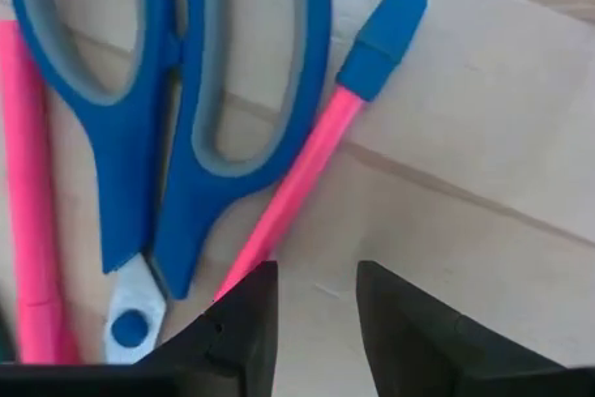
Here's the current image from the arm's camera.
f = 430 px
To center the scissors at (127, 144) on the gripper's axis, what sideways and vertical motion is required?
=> Shift 48 mm to the left and 33 mm up.
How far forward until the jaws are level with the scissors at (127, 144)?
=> Close to 9 mm.
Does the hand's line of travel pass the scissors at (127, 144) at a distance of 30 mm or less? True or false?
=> false
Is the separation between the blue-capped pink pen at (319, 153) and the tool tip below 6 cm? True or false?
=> true
